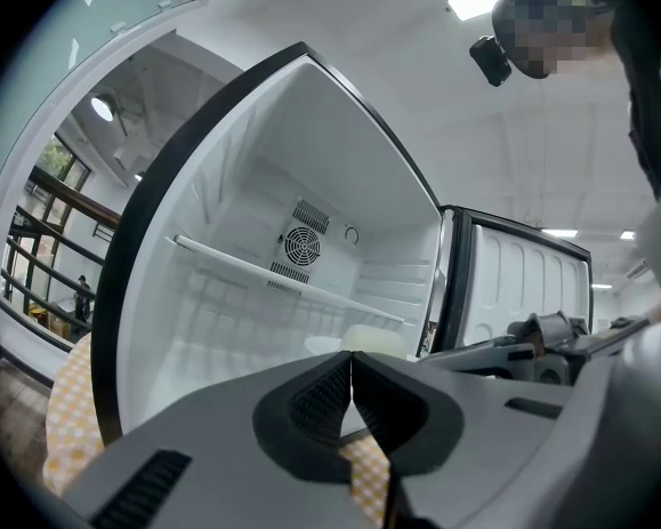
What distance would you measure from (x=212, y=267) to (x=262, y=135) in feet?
0.771

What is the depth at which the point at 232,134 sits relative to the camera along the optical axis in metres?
0.115

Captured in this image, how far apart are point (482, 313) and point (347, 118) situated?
15.38 inches

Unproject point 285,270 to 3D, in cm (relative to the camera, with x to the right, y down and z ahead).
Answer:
(-9.0, 1.1, 34.6)

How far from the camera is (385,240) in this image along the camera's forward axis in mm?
424

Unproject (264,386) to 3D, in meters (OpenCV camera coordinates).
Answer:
(-0.030, 0.054, 0.065)

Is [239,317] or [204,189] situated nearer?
[204,189]

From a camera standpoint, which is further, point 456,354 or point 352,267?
point 352,267

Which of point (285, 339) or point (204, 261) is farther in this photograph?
point (285, 339)

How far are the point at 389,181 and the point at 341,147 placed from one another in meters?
0.105

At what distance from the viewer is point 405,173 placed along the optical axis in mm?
261

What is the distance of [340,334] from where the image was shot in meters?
0.419

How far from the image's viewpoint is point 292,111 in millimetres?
205

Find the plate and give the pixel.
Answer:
[322,344]

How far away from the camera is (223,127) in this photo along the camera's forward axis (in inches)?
3.88

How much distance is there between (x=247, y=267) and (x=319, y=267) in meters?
0.248

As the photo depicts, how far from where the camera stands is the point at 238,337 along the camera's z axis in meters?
0.289

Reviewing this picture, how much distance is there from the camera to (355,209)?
0.408 meters
